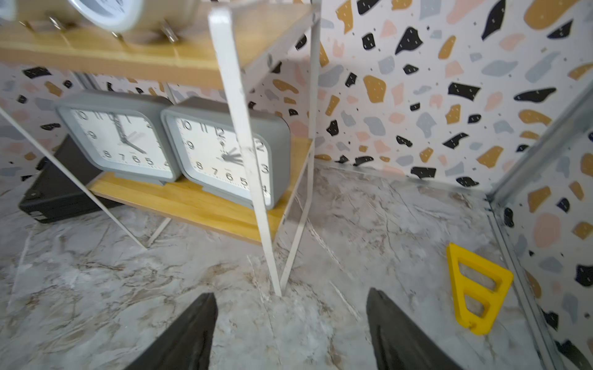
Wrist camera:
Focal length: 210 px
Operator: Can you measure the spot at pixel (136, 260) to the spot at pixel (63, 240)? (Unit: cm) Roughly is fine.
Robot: 18 centimetres
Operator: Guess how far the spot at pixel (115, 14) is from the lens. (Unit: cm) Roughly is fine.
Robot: 13 centimetres
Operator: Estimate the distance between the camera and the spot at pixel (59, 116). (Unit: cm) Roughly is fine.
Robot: 26 centimetres
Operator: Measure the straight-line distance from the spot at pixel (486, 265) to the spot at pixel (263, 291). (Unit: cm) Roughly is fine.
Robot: 39 centimetres
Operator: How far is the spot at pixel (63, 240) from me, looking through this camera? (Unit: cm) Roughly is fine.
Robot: 43 centimetres
